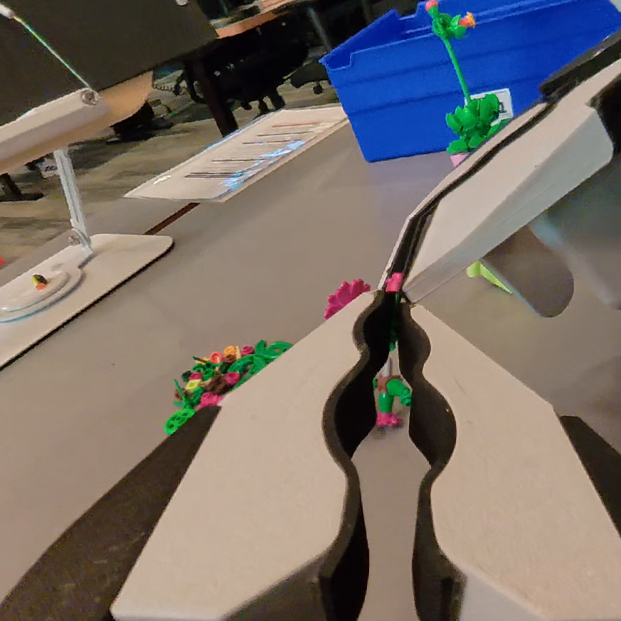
Is the surface at (420,159) nearer the camera than the surface at (302,325), or is it the reverse?
Answer: The surface at (302,325) is closer to the camera.
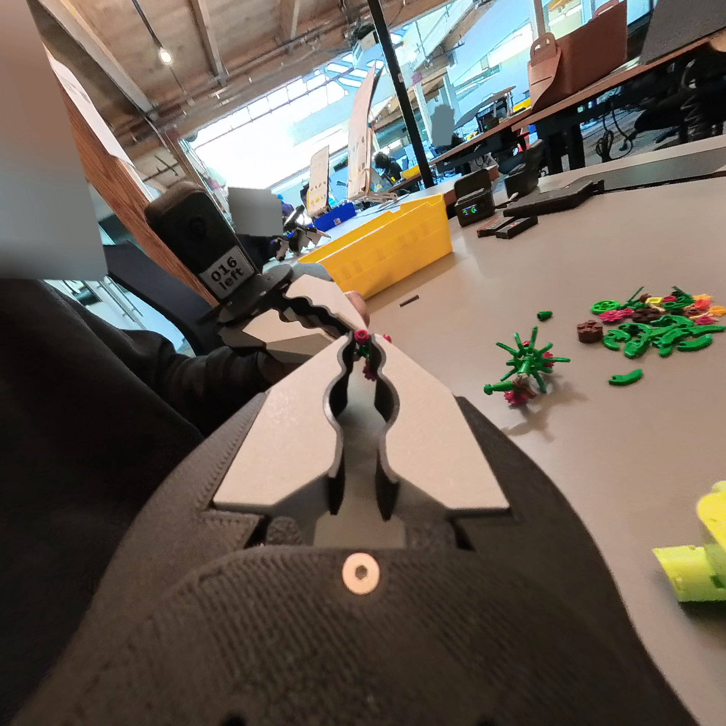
Is the yellow bin @ (385,243) nearer the camera than the surface at (594,352), or is it the reverse?
Answer: The surface at (594,352) is closer to the camera.
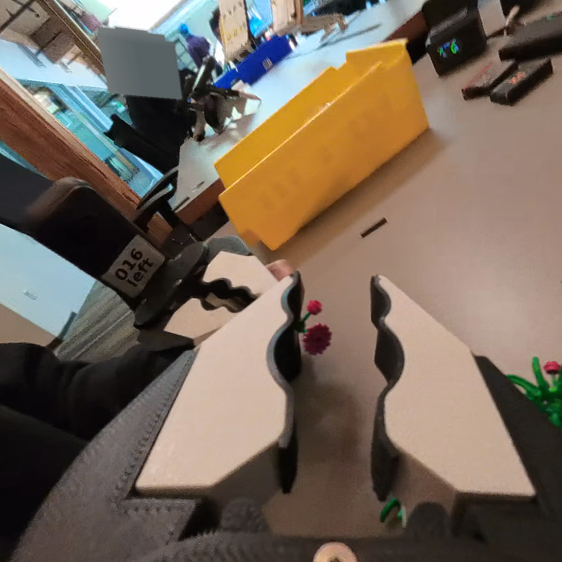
Is the yellow bin @ (326,146) nearer the camera than the surface at (409,290), or is it the reverse?
Answer: The surface at (409,290) is closer to the camera.
